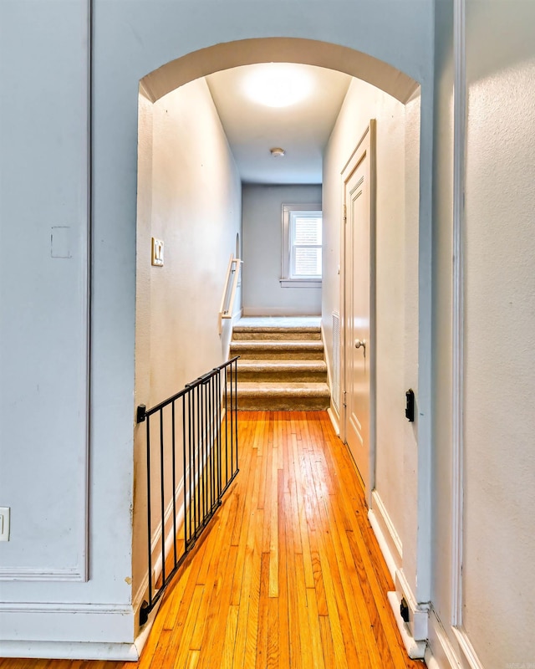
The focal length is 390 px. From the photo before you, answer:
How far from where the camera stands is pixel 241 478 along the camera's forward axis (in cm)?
262

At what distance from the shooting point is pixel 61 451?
4.34 ft

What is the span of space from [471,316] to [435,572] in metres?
0.85

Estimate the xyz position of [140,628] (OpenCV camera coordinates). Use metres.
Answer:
(-0.44, 1.01, 1.35)

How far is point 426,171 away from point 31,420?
1564mm

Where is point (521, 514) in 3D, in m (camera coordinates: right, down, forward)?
(0.54, 0.39, 0.84)

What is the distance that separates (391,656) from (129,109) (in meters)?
1.99

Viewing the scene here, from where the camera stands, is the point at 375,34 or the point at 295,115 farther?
the point at 295,115

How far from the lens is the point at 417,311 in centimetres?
134

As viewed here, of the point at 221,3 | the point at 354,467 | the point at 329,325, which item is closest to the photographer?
the point at 221,3

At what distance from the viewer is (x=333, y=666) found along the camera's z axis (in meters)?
1.25

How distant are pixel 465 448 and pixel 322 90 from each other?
296 centimetres

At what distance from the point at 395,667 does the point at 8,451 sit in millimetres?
1446

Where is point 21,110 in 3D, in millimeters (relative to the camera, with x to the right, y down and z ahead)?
(-811, -736, 1295)

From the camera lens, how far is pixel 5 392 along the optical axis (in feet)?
4.34

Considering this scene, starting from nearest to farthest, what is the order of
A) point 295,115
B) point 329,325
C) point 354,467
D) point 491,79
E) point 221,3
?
point 491,79 < point 221,3 < point 354,467 < point 295,115 < point 329,325

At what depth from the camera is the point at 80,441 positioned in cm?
131

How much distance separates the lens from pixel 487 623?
97 centimetres

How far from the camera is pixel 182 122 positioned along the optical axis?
224cm

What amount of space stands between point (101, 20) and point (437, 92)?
111 centimetres

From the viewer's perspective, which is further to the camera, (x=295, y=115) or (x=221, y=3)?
(x=295, y=115)

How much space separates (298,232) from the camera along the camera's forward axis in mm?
6508
